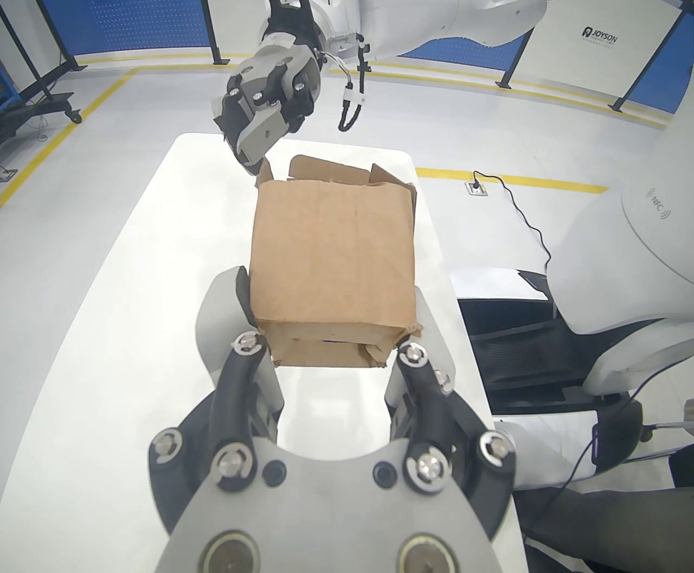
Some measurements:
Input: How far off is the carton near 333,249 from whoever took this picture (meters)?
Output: 0.115m.
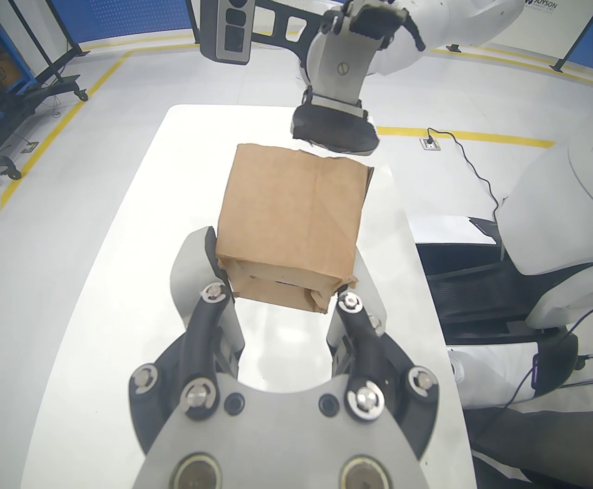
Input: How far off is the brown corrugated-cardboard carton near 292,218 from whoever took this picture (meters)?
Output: 0.112m.
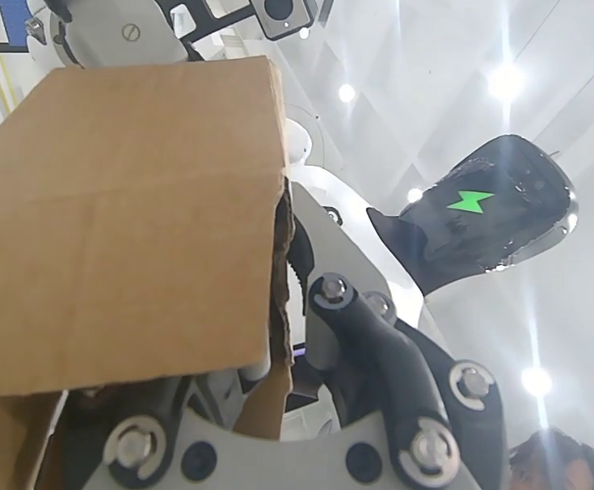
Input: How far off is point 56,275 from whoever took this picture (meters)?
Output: 0.071m.
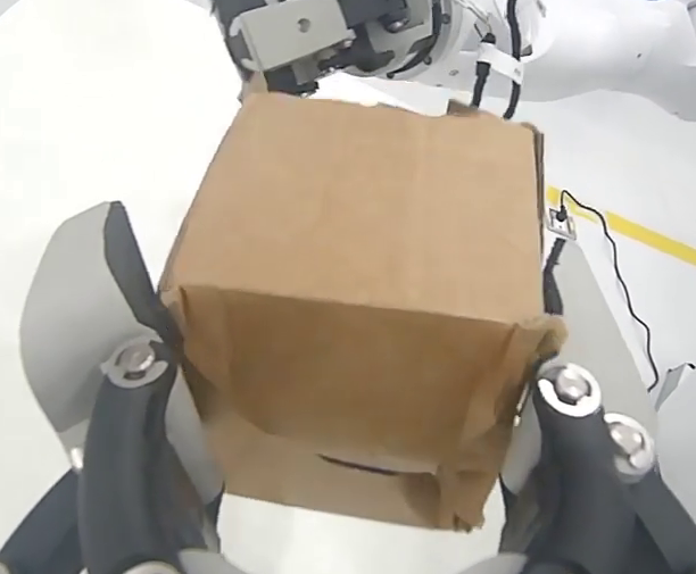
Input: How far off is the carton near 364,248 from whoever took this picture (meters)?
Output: 0.100m.
